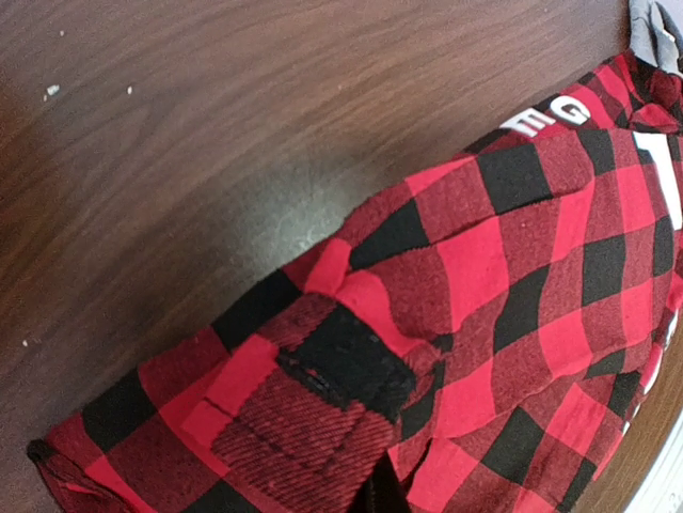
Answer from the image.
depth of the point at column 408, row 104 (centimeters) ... 19
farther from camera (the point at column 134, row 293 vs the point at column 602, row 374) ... point at column 602, row 374
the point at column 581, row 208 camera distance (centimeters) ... 15
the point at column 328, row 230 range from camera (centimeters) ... 17
